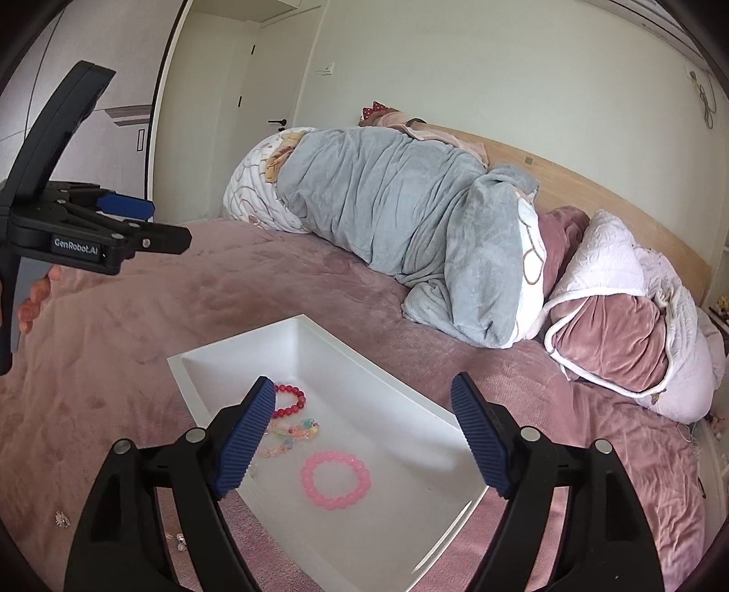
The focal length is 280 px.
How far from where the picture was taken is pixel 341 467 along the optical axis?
269 millimetres

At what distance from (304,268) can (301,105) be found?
1.503 meters

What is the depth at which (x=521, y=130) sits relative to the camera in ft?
2.906

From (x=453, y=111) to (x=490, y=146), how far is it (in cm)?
26.2

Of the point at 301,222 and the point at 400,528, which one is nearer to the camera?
the point at 400,528

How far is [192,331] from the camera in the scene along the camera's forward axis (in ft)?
1.389

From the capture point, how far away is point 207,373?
0.276 meters

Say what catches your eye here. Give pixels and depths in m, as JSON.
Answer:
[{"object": "white tray", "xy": [237, 360], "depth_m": 0.306}, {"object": "bed", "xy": [137, 319], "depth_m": 0.389}]

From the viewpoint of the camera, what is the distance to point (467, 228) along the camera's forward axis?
0.526 metres

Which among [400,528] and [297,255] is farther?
[297,255]

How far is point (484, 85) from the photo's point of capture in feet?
2.945

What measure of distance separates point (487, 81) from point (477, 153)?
18.50 inches

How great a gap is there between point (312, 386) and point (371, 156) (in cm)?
66.5

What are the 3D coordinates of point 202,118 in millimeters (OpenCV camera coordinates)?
(-1399, -1598, 1723)

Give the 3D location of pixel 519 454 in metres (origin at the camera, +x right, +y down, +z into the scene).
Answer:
(0.047, 0.046, 0.067)

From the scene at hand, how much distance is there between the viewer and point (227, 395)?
12.34 inches

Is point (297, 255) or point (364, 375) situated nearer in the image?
point (364, 375)

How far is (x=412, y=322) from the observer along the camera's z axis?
1.926ft
